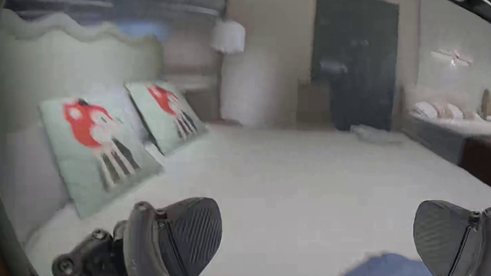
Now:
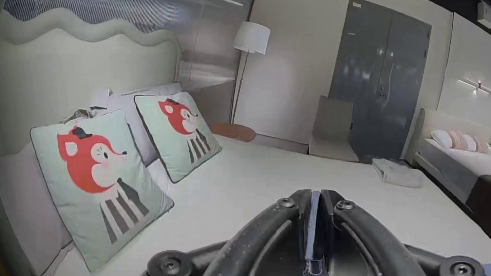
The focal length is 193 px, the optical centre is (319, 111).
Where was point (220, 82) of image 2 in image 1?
[204, 85]
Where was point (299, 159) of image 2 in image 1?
[281, 133]
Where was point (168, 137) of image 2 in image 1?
[157, 116]
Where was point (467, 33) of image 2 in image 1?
[436, 7]
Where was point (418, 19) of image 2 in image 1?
[386, 1]
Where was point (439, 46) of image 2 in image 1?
[410, 23]
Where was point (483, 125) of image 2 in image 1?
[468, 95]
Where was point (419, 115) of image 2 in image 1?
[399, 91]
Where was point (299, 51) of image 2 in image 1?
[275, 45]
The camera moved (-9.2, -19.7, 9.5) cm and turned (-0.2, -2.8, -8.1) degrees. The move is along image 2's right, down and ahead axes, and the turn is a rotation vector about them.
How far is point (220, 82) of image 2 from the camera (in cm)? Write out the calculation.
Match in image 1: (204, 85)
Lens distortion: too large to triangulate
Estimated depth ~ 212.5 cm
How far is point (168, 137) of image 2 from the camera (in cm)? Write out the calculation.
Match in image 1: (157, 116)
Lens distortion: too large to triangulate
Estimated depth ~ 66.7 cm
